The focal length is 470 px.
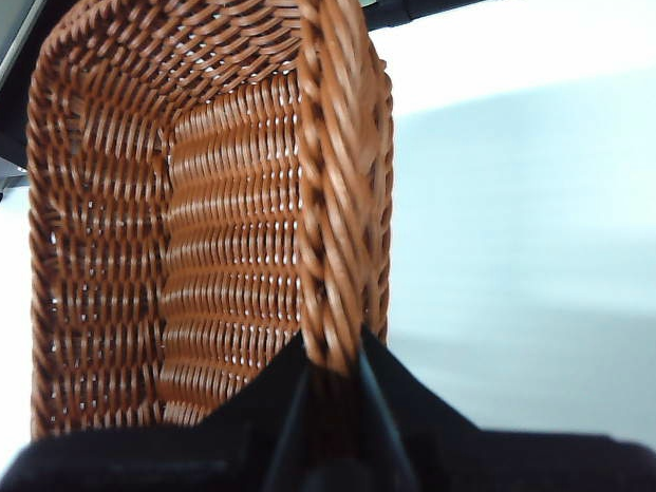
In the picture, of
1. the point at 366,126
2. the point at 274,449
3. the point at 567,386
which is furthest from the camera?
the point at 567,386

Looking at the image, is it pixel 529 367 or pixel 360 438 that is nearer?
pixel 360 438

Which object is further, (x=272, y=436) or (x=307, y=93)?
(x=307, y=93)

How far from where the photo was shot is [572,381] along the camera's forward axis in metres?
0.254

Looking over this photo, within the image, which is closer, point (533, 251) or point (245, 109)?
point (245, 109)

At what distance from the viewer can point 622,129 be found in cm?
29.0

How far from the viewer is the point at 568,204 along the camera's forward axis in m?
0.291

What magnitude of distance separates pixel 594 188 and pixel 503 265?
70 mm

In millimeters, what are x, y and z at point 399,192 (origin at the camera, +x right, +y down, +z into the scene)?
(56, -42, 370)

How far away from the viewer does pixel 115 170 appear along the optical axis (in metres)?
0.257

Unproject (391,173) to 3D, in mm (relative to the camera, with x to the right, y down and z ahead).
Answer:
(20, -23, 153)

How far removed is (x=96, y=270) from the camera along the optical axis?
0.248 metres

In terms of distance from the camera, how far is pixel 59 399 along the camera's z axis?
22.7cm

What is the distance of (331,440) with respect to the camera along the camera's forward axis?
109 millimetres

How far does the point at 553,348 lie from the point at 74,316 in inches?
9.98

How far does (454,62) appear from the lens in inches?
15.38

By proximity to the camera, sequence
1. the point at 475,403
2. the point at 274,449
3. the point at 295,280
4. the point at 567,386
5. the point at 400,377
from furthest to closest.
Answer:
1. the point at 475,403
2. the point at 567,386
3. the point at 295,280
4. the point at 400,377
5. the point at 274,449

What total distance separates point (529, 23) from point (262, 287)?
0.300m

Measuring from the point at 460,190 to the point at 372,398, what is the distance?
0.266 meters

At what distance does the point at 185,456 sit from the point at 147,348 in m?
0.221

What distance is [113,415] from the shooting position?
9.58 inches

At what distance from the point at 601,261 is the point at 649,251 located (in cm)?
2.3

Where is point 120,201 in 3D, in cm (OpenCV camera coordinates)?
(-11.1, -2.4, 25.8)
